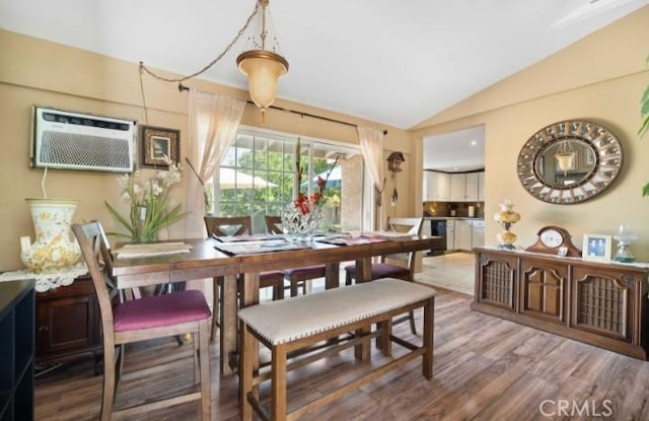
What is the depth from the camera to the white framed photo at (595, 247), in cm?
265.2
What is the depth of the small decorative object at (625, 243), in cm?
255.3
